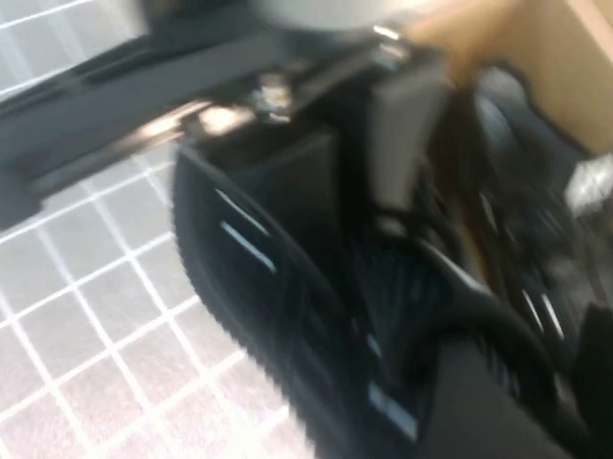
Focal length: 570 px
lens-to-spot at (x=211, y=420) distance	37 cm.
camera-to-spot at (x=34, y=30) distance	42 cm.
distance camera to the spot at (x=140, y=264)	39 cm.
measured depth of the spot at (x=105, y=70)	10 cm.
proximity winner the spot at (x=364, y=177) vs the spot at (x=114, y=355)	The spot at (x=364, y=177).
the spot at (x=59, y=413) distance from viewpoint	35 cm.
